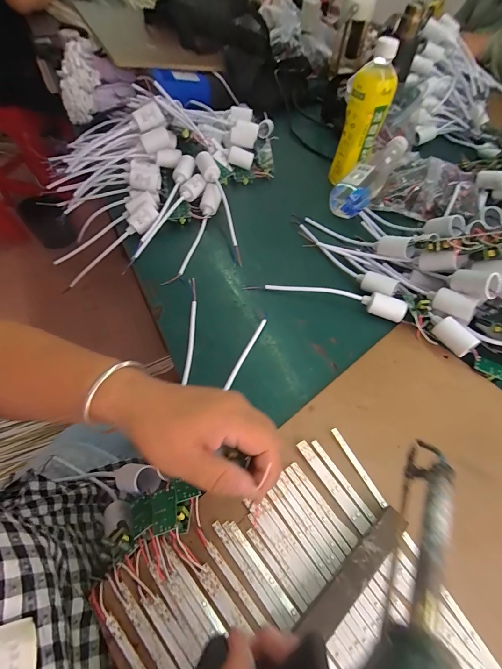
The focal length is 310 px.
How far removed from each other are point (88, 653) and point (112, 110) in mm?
863

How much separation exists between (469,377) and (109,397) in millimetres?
385

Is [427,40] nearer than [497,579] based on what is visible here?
No

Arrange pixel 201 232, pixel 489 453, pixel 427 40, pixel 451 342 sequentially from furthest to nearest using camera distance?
pixel 427 40
pixel 201 232
pixel 451 342
pixel 489 453

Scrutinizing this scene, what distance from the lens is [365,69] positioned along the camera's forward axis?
0.449 m

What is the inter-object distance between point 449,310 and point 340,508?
26.0 centimetres

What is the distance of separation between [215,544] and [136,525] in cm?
6.9

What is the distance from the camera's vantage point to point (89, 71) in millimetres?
663

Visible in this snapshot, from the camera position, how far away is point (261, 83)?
26.22 inches

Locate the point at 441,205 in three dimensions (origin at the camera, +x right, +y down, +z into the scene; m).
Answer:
(0.315, -0.213, 0.513)

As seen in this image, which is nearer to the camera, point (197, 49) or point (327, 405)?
point (327, 405)

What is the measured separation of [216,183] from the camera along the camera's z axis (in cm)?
50.8

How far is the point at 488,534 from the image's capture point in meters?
0.276

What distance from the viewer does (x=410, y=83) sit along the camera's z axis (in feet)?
2.143

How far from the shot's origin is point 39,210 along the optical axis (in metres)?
1.467

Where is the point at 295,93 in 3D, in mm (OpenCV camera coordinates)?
(106, -572, 738)

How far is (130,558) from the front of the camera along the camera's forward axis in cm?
25.3

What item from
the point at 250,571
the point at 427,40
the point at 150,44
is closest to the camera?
the point at 250,571

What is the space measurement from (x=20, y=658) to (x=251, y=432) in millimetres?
164

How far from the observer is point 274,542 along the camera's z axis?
0.263 meters

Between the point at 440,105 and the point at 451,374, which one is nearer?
the point at 451,374

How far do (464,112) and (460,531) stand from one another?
0.825 metres

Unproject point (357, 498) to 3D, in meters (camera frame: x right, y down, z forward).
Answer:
(0.097, 0.150, 0.283)
